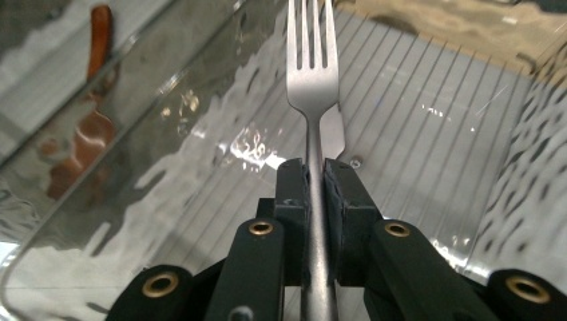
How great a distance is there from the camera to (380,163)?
174mm

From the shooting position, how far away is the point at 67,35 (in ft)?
0.79

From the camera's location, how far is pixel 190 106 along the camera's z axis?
13.5 centimetres

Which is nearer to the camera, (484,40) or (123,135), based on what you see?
(123,135)

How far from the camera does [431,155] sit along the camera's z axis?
0.568 ft

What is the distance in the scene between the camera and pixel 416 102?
0.19 m

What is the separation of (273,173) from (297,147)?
0.073ft

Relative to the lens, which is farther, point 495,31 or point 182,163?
point 495,31

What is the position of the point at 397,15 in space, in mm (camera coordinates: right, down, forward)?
(85, -107, 214)

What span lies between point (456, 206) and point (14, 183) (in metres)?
0.21

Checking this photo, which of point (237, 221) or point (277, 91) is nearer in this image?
point (237, 221)

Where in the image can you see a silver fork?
[312, 74]

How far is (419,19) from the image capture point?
0.21m

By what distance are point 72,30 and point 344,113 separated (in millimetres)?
236

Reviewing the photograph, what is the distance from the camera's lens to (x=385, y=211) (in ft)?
0.53

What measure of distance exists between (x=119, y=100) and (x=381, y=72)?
0.16 metres

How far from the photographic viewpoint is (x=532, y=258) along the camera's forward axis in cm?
11.0

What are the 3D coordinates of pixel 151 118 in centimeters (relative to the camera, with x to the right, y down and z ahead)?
(-5.3, -1.7, 11.8)
